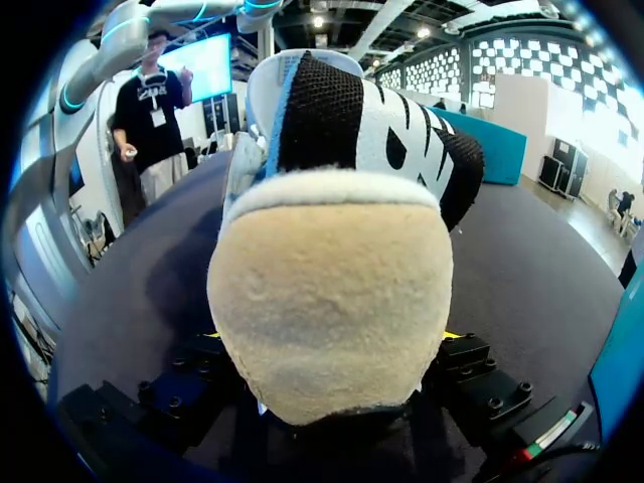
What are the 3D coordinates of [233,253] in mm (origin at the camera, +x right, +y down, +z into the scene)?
(-23, 1, 44)

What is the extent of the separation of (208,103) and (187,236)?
499.8 cm

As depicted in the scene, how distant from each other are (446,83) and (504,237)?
6539 mm

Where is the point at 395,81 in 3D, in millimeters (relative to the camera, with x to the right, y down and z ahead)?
(1644, -4582, 4328)

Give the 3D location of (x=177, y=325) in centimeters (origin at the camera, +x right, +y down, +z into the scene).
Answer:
(-13.4, 6.6, 13.3)

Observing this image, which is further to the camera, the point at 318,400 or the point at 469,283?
the point at 469,283

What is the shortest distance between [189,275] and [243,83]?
243.65 inches

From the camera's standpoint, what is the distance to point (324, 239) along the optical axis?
4.3 centimetres

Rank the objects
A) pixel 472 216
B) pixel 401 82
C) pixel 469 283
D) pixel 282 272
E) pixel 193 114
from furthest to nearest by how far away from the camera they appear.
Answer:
pixel 401 82 > pixel 193 114 > pixel 472 216 > pixel 469 283 > pixel 282 272

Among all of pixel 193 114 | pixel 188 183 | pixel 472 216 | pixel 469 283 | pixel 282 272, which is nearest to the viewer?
pixel 282 272

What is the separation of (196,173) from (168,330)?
562 mm

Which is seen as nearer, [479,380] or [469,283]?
[479,380]

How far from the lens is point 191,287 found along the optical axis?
168mm

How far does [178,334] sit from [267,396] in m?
0.132

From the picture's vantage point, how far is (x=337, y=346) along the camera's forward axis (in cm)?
4.7

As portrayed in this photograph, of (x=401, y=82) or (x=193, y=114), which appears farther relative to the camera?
(x=401, y=82)

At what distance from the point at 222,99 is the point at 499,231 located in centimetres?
511.1

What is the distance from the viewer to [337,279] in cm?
4.2

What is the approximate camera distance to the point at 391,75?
168.29 inches

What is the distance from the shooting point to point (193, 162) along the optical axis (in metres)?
2.667

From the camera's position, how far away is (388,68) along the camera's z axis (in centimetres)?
413.5

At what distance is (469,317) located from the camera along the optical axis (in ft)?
0.445

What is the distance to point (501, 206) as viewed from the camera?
0.944 feet
